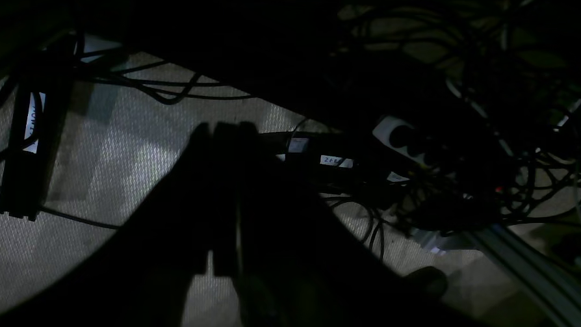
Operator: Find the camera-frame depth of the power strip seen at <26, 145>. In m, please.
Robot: 0.435 m
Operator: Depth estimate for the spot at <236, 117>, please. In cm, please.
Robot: 58.6 cm
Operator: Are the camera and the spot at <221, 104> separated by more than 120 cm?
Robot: no
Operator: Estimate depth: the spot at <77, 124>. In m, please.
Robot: 0.509 m
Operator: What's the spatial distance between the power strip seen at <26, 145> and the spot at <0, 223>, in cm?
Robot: 16.3 cm
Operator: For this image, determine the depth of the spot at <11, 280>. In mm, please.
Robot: 541 mm
